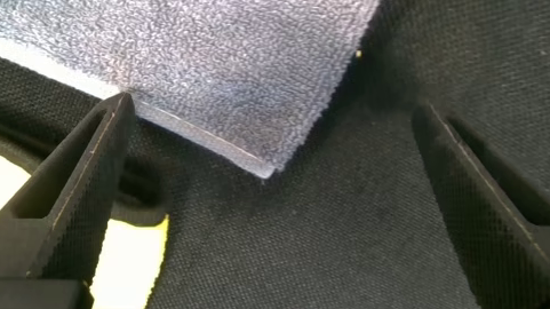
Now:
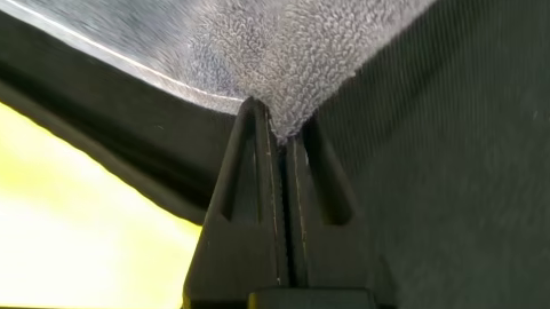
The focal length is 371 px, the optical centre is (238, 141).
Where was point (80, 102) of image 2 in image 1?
out of view
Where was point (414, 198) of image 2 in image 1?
[394, 173]
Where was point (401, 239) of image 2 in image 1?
[384, 221]
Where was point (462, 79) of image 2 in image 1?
[443, 20]
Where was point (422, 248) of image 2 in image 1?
[410, 230]
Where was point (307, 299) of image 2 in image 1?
on the gripper
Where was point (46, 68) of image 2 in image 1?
out of view
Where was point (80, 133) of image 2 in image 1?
out of view
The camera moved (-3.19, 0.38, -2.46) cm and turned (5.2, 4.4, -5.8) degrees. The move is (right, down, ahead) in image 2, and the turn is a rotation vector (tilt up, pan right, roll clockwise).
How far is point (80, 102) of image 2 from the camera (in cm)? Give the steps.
Same point in image 1: out of view, so can't triangulate
Estimated depth ≈ 14.8 cm
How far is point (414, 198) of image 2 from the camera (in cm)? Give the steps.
Same point in image 1: (394, 173)
Lens distortion: small
With the camera's turn undone = (394, 173) rotated by (-5.2, -4.4, 5.8) degrees = (358, 220)
Shift in x = 358 − 414 = -56 px
Pixels from centre = 358 − 238 = 120 px
Depth = (focal length × move right − pixels from centre × move ahead) ÷ shift = (371 × (-3.19) − 120 × (-2.46)) ÷ (-56) = (-1183.49 − (-295.2)) ÷ (-56) = -888.29 ÷ (-56) = 15.9 cm
